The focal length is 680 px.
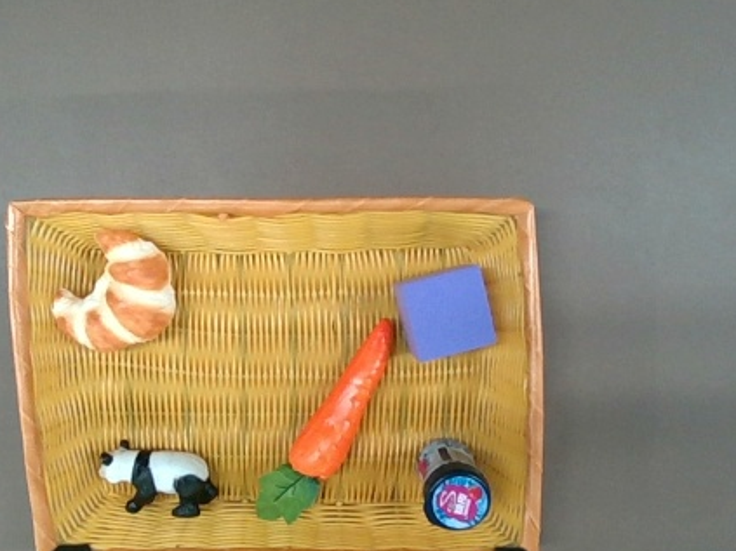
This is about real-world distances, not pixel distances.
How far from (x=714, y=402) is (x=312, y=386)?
1.137ft

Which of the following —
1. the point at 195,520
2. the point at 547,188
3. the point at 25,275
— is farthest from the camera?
the point at 547,188

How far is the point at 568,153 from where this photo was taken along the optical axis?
22.67 inches

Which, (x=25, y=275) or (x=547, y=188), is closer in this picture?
(x=25, y=275)

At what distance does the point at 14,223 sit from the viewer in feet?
1.625

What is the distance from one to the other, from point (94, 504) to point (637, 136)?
1.796 ft

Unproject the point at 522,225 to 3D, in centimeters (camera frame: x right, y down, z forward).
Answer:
(11.4, -3.6, 51.0)

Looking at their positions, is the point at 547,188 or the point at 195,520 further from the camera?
the point at 547,188

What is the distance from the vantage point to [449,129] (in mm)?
571

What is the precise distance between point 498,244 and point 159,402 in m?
0.308

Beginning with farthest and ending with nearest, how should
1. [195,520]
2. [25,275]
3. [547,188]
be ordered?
[547,188]
[195,520]
[25,275]

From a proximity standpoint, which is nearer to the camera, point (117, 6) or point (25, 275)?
point (25, 275)

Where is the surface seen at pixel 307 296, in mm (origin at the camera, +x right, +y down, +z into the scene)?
(-51, 18, 562)

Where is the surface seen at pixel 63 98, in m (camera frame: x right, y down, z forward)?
(-0.251, -0.146, 0.555)

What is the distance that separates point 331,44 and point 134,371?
0.316m

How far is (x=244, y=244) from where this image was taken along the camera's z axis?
54.7cm

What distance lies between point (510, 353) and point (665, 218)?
7.22 inches

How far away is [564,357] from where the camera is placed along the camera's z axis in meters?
0.579

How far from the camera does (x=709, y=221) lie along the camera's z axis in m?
0.583

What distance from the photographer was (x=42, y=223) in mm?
510

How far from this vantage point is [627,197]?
0.579 m

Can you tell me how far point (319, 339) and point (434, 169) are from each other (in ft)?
0.559

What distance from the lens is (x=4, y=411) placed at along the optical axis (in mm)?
557
